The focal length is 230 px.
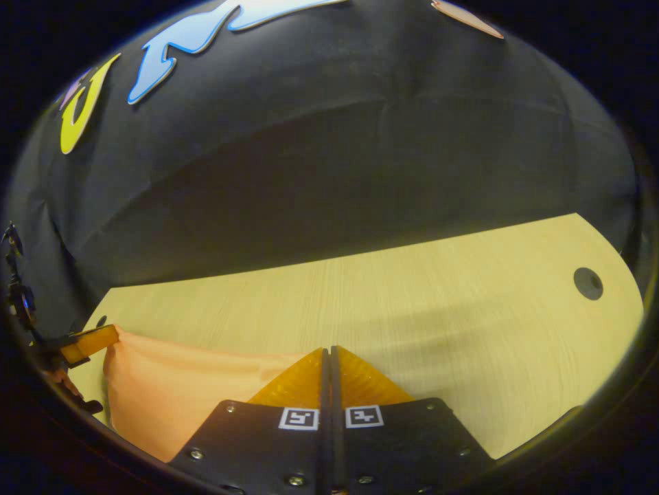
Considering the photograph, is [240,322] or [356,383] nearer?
[356,383]

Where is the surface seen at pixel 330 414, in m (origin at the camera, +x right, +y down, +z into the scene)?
(0.001, 0.076, 0.064)

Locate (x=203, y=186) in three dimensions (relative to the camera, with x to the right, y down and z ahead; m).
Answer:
(-0.157, -0.087, 0.234)

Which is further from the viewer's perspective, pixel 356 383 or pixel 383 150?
pixel 383 150

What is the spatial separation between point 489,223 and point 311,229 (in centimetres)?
24.3

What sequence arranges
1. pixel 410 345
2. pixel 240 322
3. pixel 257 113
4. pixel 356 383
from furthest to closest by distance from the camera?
pixel 240 322
pixel 257 113
pixel 410 345
pixel 356 383

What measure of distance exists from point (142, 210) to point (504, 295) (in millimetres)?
492

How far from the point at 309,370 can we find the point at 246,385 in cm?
8.9

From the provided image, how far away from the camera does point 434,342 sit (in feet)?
0.482

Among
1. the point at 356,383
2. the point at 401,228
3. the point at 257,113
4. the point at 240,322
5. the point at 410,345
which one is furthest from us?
the point at 401,228

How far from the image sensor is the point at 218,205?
25.0cm

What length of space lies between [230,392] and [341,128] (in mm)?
299

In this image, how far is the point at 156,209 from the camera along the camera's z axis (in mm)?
252

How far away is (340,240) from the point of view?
272 millimetres

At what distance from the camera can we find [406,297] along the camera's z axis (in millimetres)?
199

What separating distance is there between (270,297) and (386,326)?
0.141 metres

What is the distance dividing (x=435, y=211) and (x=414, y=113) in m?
0.133

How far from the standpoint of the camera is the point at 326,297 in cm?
22.8

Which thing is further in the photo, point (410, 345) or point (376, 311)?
point (376, 311)

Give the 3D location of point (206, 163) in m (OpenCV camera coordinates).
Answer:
(-0.146, -0.114, 0.216)

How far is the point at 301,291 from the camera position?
0.806ft

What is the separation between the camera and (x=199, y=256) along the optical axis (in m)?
0.300

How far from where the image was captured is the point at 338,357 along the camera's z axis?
0.118 m
